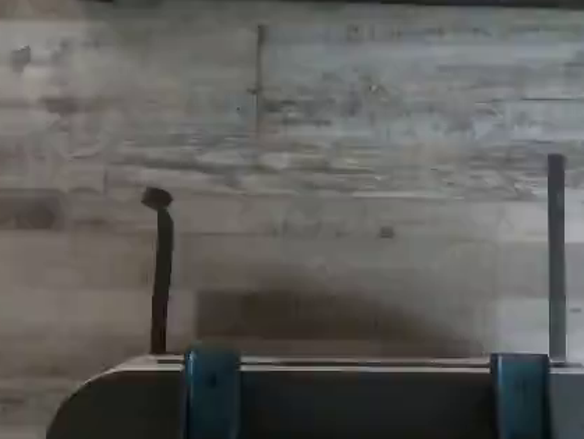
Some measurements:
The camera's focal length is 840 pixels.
> I want to know how far the point at <287, 213> is from the camera. A rough figure will do. Don't use digits.
nine hundred eighty-six millimetres
> what is distance of the point at <74, 141> to the camera
A rough figure will do. Don't use digits.
one thousand millimetres
> From where this photo was taken, how far away is the point at <570, 382>? A rough figure will do. Don't use digits.
six hundred forty-eight millimetres
